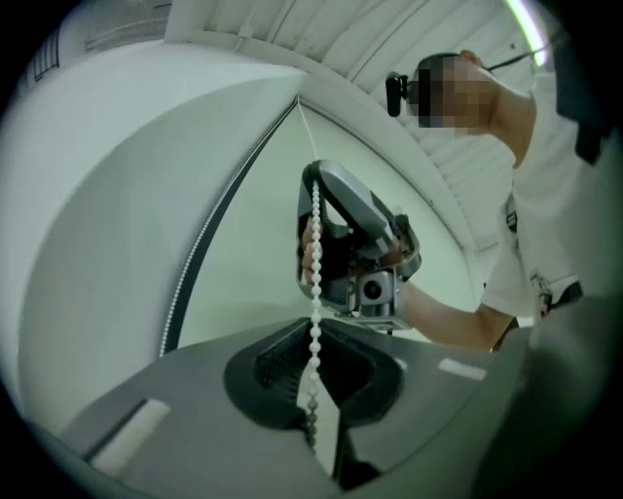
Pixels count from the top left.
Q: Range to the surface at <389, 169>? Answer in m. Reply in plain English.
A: The z-distance from the camera to the surface at <389, 169> is 0.97 metres.
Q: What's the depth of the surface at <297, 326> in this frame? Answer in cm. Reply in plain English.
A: From the lens, the surface at <297, 326> is about 9 centimetres away.
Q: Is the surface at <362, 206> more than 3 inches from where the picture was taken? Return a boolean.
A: true
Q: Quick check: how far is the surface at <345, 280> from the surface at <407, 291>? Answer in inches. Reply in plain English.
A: The surface at <345, 280> and the surface at <407, 291> sit about 5 inches from each other.
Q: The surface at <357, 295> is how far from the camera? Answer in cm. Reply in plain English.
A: The surface at <357, 295> has a depth from the camera of 14 centimetres.
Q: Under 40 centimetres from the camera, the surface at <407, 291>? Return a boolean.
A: true
